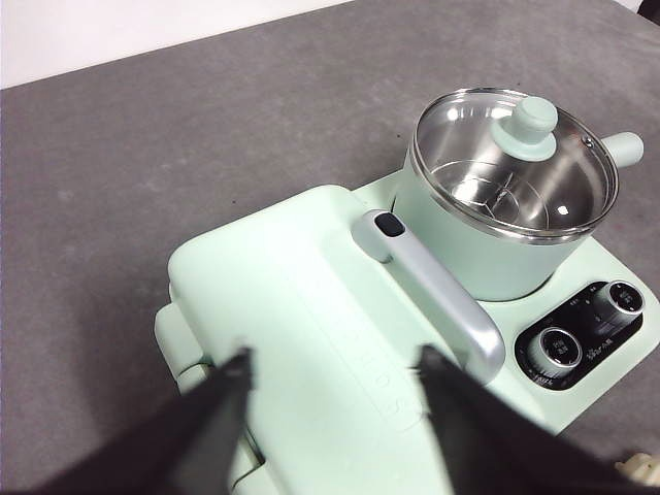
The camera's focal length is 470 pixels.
In this image, the depth of the hinged plate at column 298, row 341 is roughly 31.2 cm.
The left/right displacement of the hinged plate at column 298, row 341 relative to the tool tip is 2.7 cm to the left.
